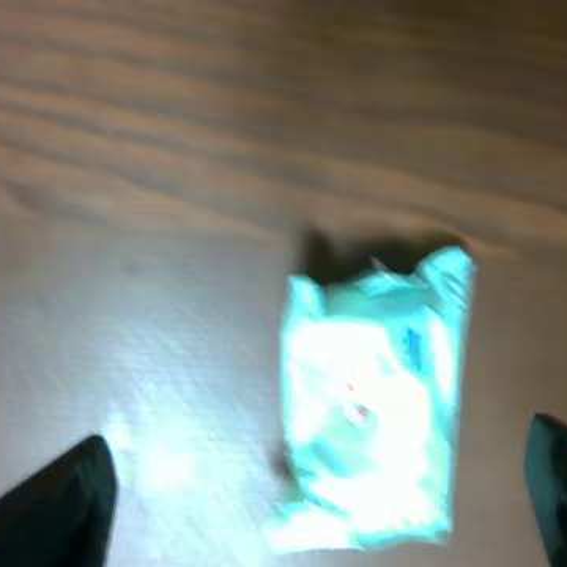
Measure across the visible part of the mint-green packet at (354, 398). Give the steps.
Real size ≈ 7.0 cm
Edges: (283, 393), (459, 407)
Size in the image = √((459 − 283)² + (407 − 393)²) = 177 px
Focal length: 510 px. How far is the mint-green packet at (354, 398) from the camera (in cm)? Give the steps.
Depth = focal length × real size / size in the image = 510 × 7.0 / 177 = 20.2 cm
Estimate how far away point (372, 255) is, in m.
0.214
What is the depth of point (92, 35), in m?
0.188
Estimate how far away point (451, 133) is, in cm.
20.7
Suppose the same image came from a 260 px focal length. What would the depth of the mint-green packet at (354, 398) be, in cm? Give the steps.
Depth = focal length × real size / size in the image = 260 × 7.0 / 177 = 10.3 cm
